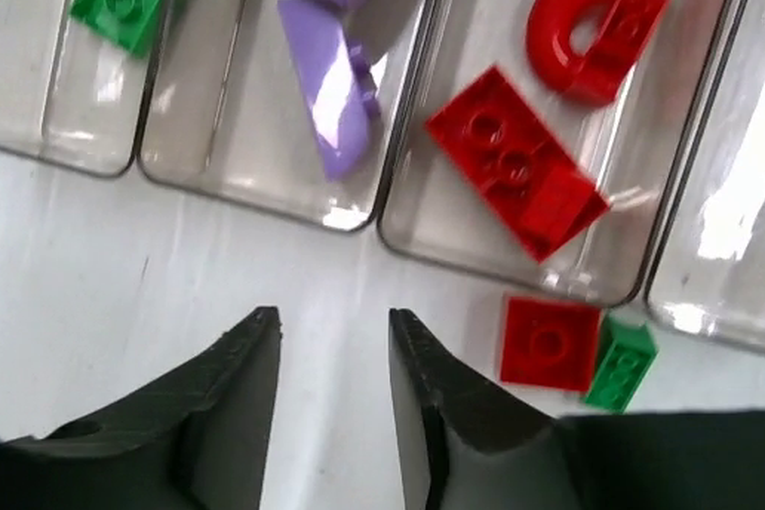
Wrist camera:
Prompt: Sliding the small green brick at 621,363 straight sideways out of the frame, which way is the shorter trip, left or right? Answer in JSON.
Response: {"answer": "right"}

Prompt: Scanning the gripper left-to-right across the camera view, does it line up with the small green brick at 621,363 after or before crossing where it is now? Answer in JSON.
Response: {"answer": "after"}

